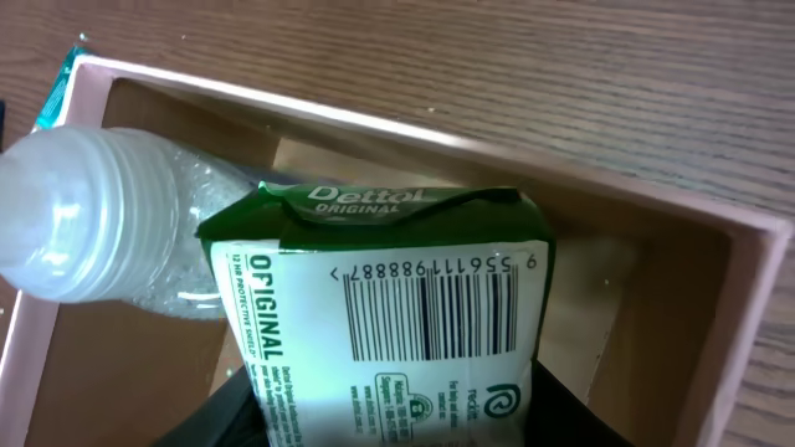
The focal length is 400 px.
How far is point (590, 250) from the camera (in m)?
0.164
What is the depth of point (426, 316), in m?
0.063
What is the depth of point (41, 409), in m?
0.145
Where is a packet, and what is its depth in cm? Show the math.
Pixel: (381, 281)
Edge pixels: (227, 314), (540, 319)
Size in pixels = √((540 - 227)² + (319 - 314)²) = 313 px
Physical size ≈ 5.0 cm
Distance = focal length × physical size / size in pixels = 400 × 5.0 / 313 = 6.4 cm
